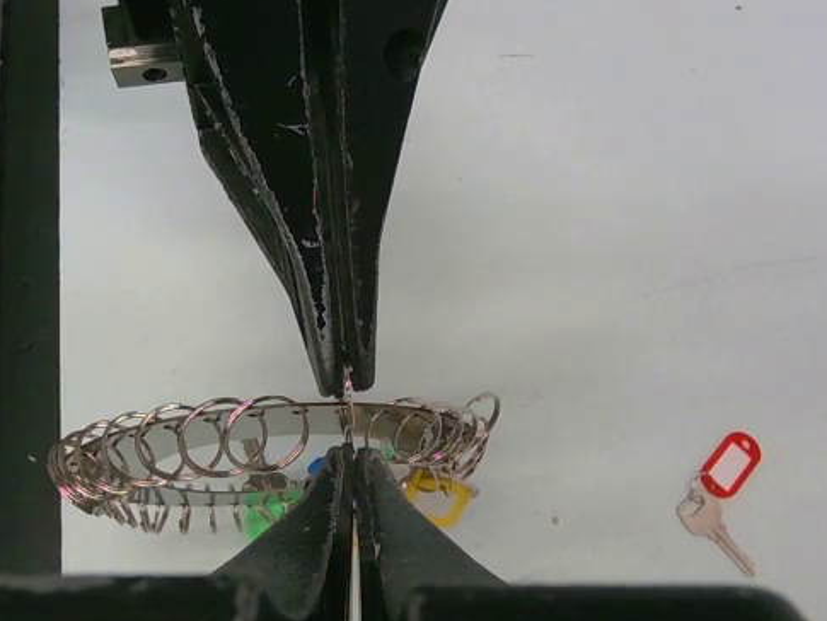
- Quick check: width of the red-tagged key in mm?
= 24
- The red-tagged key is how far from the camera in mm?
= 385
